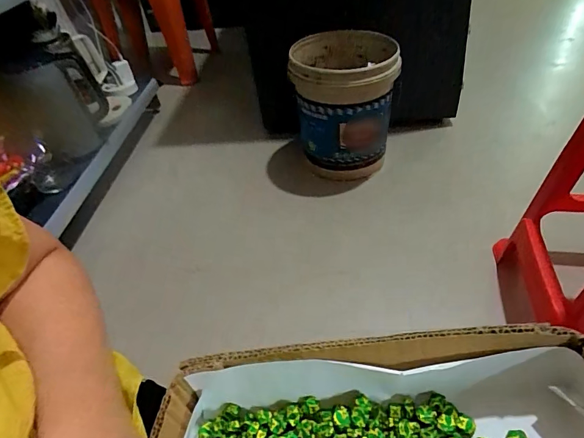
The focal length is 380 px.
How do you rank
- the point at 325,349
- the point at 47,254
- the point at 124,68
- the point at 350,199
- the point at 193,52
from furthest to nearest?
the point at 193,52
the point at 124,68
the point at 350,199
the point at 47,254
the point at 325,349

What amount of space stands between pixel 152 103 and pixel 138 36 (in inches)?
23.96

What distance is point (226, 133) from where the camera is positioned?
1.52 meters

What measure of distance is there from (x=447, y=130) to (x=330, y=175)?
0.39 m

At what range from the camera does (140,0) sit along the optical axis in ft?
5.90

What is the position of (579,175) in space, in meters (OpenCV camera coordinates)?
(0.531, -0.081, 0.676)

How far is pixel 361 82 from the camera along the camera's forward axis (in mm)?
830

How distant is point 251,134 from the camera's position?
1449mm

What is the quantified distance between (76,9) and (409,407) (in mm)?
1606

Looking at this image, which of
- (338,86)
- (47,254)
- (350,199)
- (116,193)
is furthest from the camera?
(116,193)

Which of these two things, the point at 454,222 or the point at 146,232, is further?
the point at 146,232

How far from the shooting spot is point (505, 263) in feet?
2.50

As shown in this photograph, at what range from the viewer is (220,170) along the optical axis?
3.815 ft

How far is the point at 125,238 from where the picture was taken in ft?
3.43

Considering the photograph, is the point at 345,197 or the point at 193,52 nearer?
the point at 345,197

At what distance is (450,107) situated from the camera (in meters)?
1.13

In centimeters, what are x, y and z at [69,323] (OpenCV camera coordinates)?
(-15.0, 7.1, 27.2)

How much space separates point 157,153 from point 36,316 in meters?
1.03

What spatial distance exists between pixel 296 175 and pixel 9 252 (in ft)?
3.10

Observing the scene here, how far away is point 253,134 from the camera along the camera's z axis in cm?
143.8

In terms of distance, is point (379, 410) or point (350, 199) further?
point (350, 199)

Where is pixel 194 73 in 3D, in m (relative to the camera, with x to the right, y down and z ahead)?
(-0.418, -0.629, 1.694)

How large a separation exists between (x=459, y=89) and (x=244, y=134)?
77.1 centimetres
